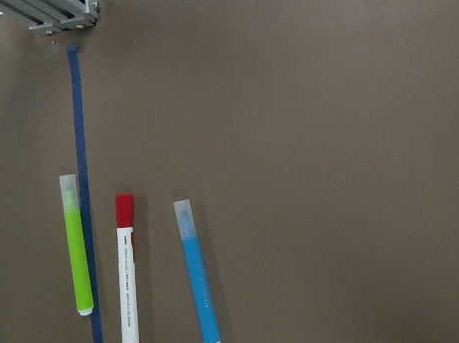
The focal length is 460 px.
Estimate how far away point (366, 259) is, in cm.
39.4
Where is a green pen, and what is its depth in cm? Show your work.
Location: (67, 180)
Endpoints: (66, 176), (86, 314)
Size in the image = sqrt((86 - 66)^2 + (314 - 176)^2) = 139 px
Physical size ≈ 13.1 cm
Depth = focal length * physical size / size in the image = 460 * 13.1 / 139 = 43.4 cm
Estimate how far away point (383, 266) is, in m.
0.391
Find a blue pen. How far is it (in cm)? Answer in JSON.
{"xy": [204, 306], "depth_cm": 40.6}
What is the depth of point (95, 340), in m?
0.434
